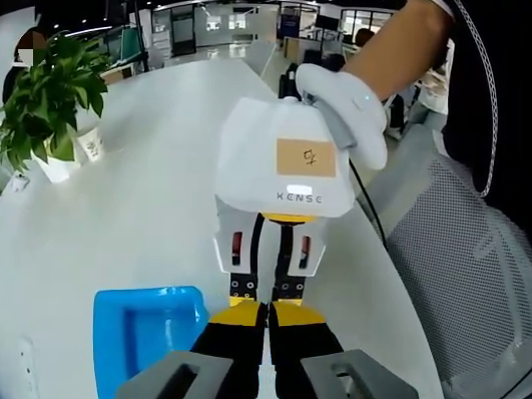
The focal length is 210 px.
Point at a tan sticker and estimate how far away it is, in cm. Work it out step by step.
Pixel: (300, 157)
Edges: (305, 176), (307, 140)
Apparent span = sqrt((307 - 305)^2 + (176 - 140)^2) = 36 px
Real span: about 1.5 cm
Depth = focal length * real span / apparent span = 210 * 1.5 / 36 = 8.8 cm
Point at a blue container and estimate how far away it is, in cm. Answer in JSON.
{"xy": [139, 325], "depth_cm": 18.1}
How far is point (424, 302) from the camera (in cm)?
21.2
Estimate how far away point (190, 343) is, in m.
0.18
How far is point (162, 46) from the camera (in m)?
3.92
